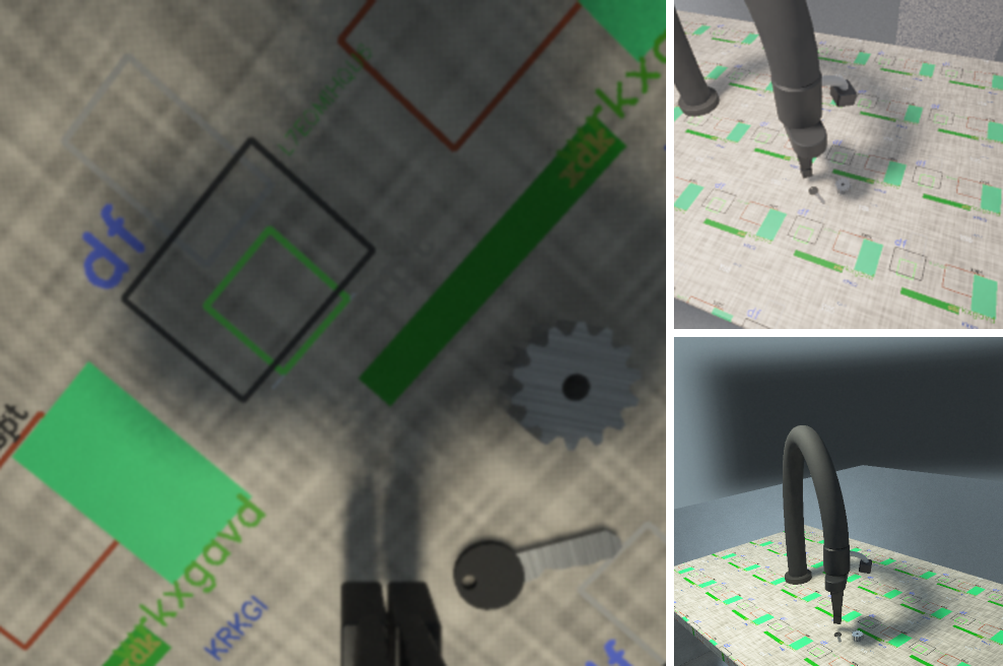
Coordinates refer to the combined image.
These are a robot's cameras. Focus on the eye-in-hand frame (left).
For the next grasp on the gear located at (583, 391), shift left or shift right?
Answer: That's right.
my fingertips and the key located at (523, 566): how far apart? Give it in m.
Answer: 0.042 m away.
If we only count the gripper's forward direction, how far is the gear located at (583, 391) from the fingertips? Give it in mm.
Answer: About 6 mm, forward only.
